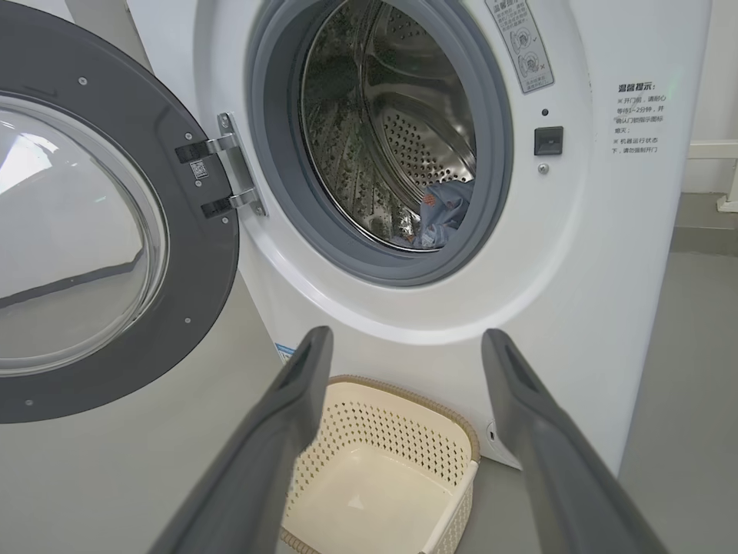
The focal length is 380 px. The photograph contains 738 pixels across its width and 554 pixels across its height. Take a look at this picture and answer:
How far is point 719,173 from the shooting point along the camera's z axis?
0.838m

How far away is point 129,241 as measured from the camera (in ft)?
1.499

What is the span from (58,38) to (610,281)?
0.571 m

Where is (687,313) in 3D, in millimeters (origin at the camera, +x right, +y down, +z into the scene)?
(633, 73, 693)

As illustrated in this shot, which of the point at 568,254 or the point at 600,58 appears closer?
the point at 600,58

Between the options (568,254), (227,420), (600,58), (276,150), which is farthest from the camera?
(227,420)

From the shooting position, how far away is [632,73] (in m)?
0.227

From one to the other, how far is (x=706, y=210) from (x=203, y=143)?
1096 millimetres

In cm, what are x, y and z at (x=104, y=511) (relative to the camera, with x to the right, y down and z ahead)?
(-42.7, 37.9, 61.9)

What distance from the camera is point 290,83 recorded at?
462 millimetres

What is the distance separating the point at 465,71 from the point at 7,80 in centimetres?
43.4

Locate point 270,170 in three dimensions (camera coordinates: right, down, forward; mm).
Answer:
(-126, -137, 497)

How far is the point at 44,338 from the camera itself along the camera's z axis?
0.441 m

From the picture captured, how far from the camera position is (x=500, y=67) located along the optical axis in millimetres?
288

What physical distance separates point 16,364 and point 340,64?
589 mm

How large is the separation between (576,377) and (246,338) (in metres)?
0.809

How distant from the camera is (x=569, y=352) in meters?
0.357

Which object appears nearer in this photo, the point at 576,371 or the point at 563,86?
the point at 563,86

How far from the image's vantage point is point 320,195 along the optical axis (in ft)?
1.802

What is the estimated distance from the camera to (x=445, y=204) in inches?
21.58

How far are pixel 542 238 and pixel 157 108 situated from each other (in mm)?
442

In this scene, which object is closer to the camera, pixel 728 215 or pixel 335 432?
pixel 335 432

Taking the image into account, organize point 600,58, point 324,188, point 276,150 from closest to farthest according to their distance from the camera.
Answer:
point 600,58 → point 276,150 → point 324,188
